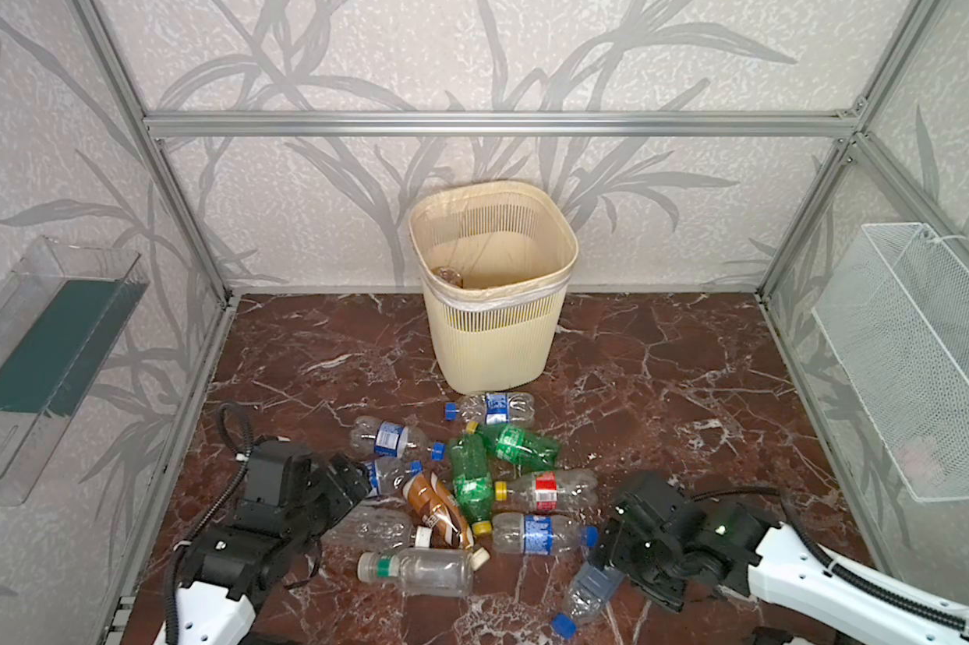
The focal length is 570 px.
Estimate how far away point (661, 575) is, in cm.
67.3
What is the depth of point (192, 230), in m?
1.115
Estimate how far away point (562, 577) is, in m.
0.857
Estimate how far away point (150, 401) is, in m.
1.023
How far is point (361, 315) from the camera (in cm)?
120.7
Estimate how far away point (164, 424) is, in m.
1.069
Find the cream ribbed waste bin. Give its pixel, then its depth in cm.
(496, 261), 110.5 cm
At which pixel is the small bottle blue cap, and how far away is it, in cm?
(486, 408), 101.0 cm
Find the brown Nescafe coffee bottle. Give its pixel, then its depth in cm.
(429, 491), 88.3 cm
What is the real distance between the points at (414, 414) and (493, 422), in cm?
15.2
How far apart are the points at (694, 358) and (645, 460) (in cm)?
27.0
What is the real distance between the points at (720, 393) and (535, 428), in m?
0.362
